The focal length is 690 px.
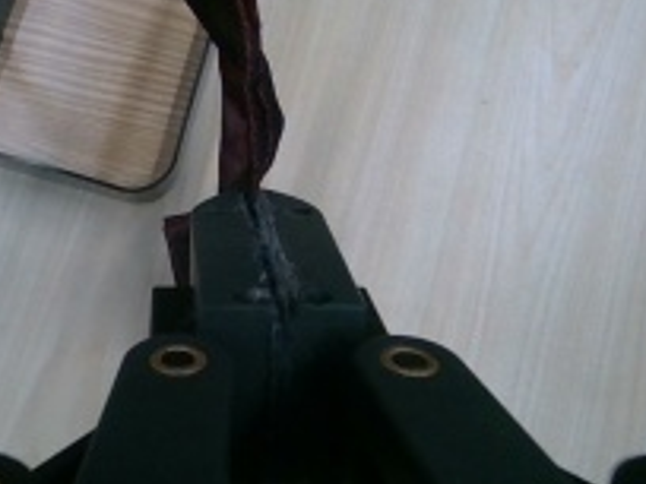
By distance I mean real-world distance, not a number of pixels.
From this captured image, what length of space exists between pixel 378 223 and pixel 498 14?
118mm

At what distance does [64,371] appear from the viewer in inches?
11.33

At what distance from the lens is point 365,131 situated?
32.4cm

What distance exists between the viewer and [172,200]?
0.304 m

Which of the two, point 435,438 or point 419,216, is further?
point 419,216

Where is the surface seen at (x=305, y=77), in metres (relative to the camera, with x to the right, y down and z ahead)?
(-0.009, -0.077, 0.322)

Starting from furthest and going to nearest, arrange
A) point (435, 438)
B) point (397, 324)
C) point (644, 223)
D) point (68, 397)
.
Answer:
point (644, 223) > point (397, 324) > point (68, 397) > point (435, 438)

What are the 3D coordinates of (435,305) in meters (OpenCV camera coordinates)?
(0.047, 0.027, 0.320)

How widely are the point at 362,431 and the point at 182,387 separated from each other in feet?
0.065

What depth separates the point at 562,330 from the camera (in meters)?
0.328

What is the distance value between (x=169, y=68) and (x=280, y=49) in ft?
0.177

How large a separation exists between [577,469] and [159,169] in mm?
221

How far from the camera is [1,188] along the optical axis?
29.1 centimetres

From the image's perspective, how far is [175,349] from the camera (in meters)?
0.074

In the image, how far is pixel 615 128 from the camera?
1.131ft

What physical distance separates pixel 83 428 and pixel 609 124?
0.275m

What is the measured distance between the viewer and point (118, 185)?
279mm

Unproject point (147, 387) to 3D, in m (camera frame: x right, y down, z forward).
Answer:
(-0.018, 0.015, 0.067)

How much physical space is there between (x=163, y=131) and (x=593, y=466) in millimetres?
235

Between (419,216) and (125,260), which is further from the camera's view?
(419,216)

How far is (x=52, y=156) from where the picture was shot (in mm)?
288

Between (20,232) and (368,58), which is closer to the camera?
(20,232)

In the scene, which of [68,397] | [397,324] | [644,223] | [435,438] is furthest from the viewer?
[644,223]
